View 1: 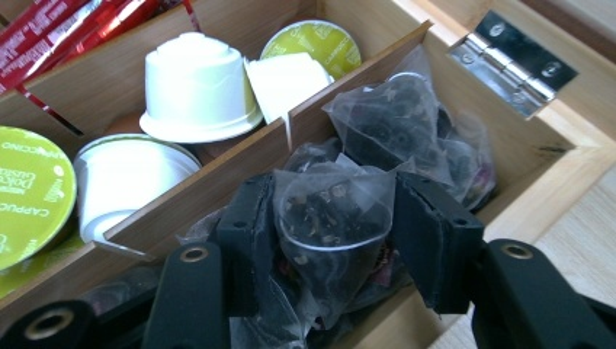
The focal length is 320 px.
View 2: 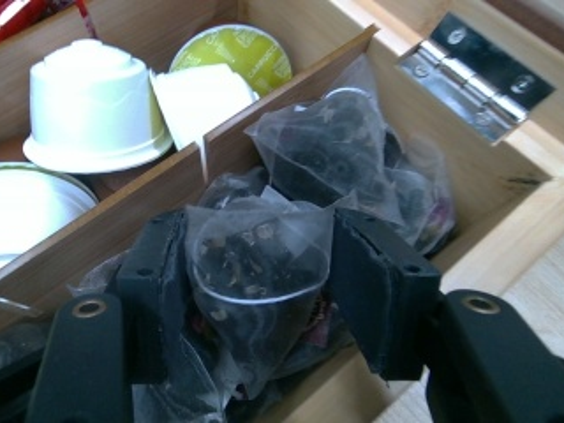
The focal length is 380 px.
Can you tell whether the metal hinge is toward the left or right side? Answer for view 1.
Right

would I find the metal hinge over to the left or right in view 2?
Right

